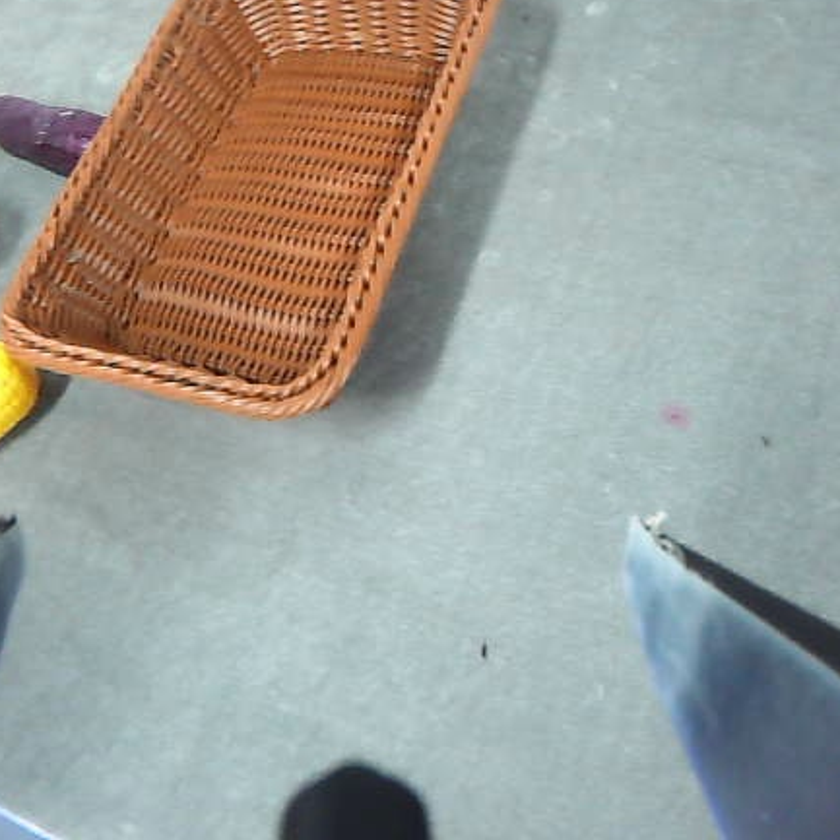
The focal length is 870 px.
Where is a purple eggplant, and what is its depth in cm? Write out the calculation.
Pixel: (47, 136)
Opposite edges: (18, 155), (35, 104)
Size in pixels = √((35 - 18)² + (155 - 104)²) = 54 px
Physical size ≈ 3.4 cm
Depth = focal length × physical size / size in pixels = 870 × 3.4 / 54 = 54.8 cm
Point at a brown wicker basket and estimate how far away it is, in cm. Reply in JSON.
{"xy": [210, 258], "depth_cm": 48.9}
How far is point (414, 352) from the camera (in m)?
0.439
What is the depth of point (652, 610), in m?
0.113
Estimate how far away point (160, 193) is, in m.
0.505
